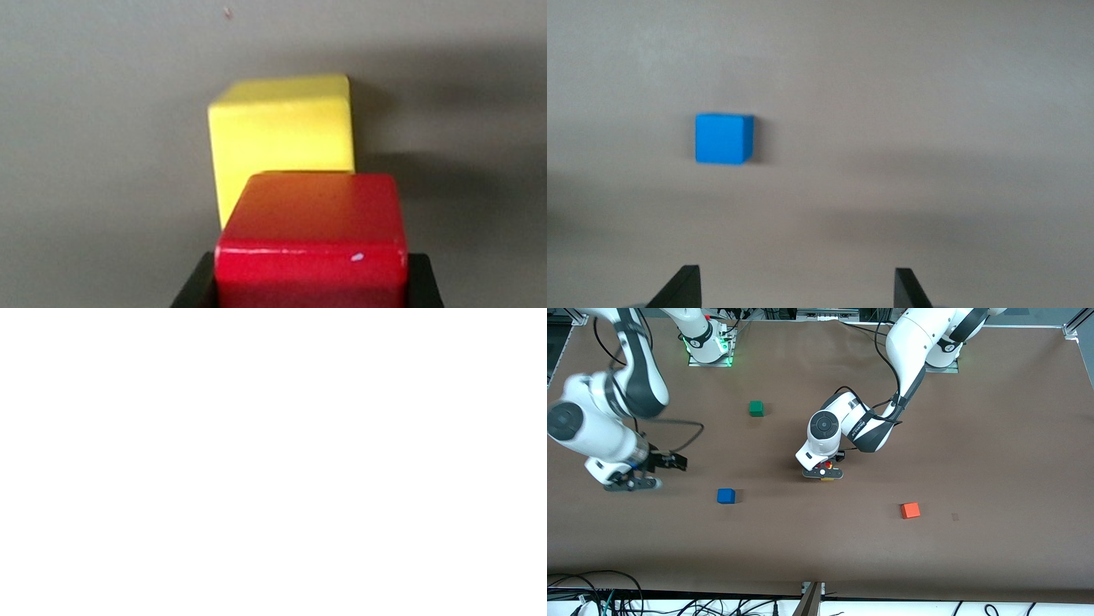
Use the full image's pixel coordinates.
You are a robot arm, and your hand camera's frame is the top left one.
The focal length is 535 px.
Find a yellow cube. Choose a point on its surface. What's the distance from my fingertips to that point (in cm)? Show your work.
Where the fingertips would meet: at (314, 281), depth ≈ 16.4 cm
Yellow cube: at (282, 136), depth ≈ 18.4 cm
Forward = object depth − fingertip depth = 18.4 − 16.4 = 2.0 cm
Right of the fingertips ≈ -1.2 cm
Down from the fingertips ≈ -4.3 cm
Straight-line distance = √(forward² + right² + down²) = √(2.0² + (-1.2)² + (-4.3)²) = 4.9 cm
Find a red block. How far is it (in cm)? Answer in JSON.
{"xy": [311, 293], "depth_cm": 13.8}
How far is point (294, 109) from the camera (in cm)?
18.2
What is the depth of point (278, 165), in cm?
18.6
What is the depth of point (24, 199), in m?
0.244
